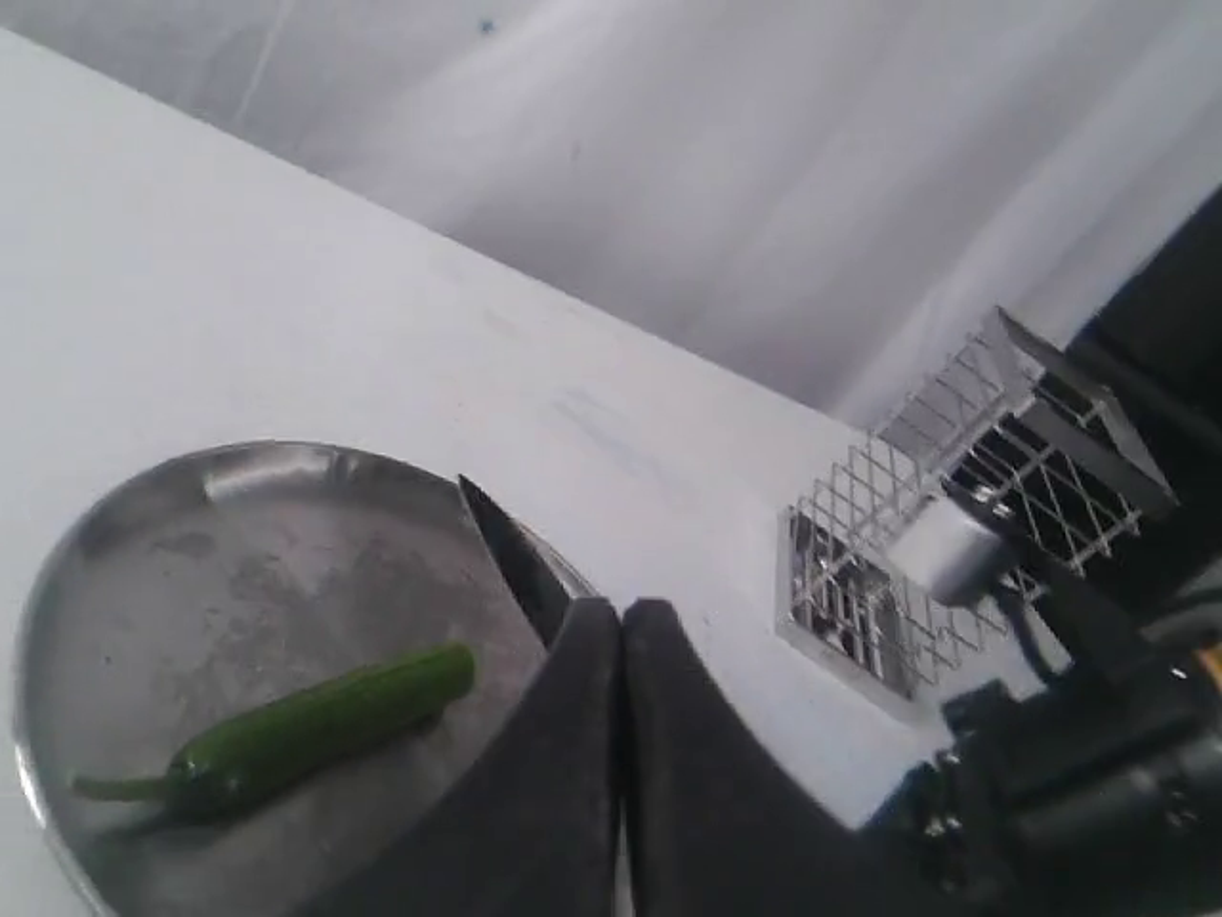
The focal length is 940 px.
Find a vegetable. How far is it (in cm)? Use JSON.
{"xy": [252, 755], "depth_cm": 28.1}
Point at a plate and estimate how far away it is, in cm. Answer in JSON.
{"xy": [249, 572], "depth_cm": 35.6}
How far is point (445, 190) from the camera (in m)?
0.771
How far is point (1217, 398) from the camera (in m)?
1.477
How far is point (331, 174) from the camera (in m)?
0.741
